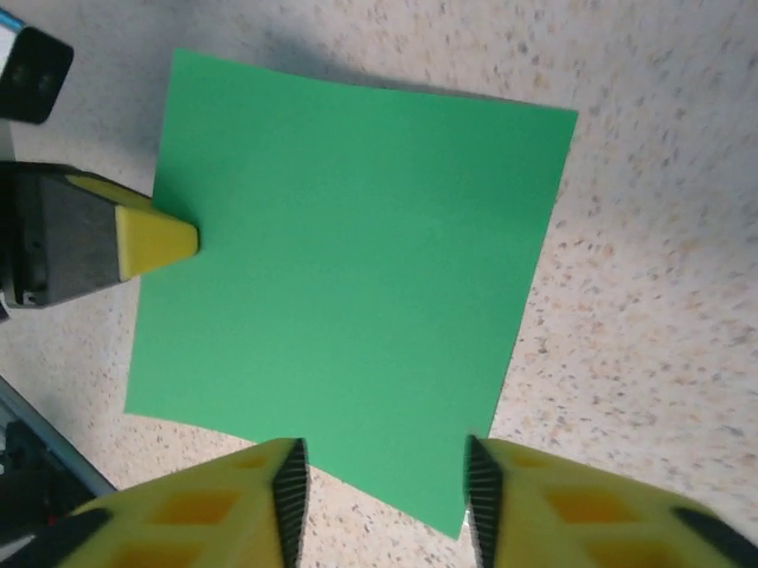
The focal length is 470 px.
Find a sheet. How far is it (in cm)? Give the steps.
Location: (357, 284)
Opposite edges: (316, 466), (374, 88)
Size in the image = sqrt((374 - 316)^2 + (466 - 88)^2) = 382 px
Physical size: about 18.8 cm
Distance = focal length * physical size / size in the image = 470 * 18.8 / 382 = 23.1 cm
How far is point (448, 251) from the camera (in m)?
0.202
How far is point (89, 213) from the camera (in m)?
0.203
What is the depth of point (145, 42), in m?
0.337
